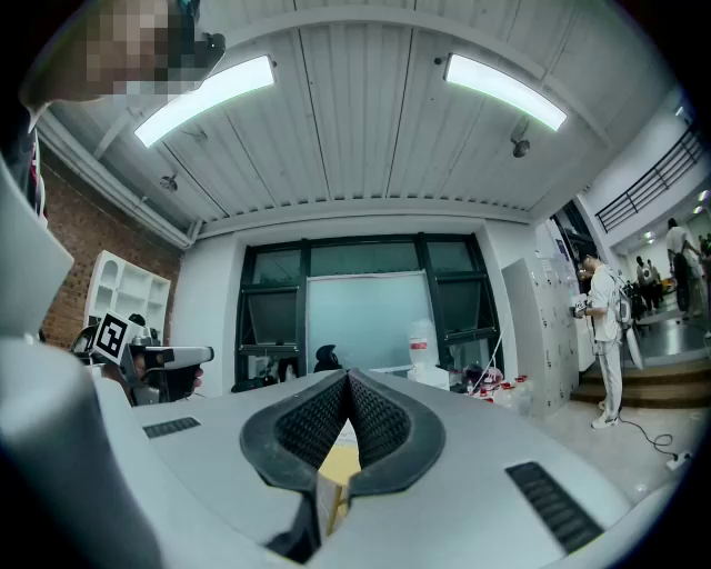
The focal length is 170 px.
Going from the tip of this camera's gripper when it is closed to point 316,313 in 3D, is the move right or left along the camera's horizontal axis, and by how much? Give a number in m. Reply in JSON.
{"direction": "left", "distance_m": 0.448}

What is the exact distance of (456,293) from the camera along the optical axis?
2.180 metres

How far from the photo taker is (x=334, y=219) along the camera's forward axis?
213.2 centimetres

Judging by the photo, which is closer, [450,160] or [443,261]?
[450,160]

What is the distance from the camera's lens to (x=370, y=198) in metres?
2.085

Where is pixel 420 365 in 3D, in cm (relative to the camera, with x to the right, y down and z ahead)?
(60.8, 71.2, 132.3)

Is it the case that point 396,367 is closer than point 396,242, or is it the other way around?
point 396,367

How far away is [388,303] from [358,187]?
152.8 cm

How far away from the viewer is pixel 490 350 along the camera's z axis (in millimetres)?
1958

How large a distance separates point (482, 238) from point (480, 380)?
202.3 centimetres

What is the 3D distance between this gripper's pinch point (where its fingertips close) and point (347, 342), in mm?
2017

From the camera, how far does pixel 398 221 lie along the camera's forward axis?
2127 millimetres

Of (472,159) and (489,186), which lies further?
(489,186)

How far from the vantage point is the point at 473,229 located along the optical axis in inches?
88.32

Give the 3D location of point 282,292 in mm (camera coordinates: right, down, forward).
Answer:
(-922, 119, 2159)

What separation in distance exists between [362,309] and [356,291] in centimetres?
25.2

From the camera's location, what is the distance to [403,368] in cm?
187.8

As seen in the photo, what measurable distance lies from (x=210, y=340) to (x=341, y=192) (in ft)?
8.193

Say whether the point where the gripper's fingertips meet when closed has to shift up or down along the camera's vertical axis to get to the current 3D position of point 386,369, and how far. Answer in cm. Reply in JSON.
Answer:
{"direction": "down", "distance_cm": 99.0}

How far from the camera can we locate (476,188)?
1.798 m

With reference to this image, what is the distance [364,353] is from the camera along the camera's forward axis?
1.959 metres

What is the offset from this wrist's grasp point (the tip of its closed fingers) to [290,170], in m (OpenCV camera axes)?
(-0.662, -1.306, 1.474)

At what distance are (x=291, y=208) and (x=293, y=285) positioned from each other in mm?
1048

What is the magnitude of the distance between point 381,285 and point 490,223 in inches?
78.57

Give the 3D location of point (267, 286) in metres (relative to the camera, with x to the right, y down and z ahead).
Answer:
(-1.147, 0.030, 2.146)
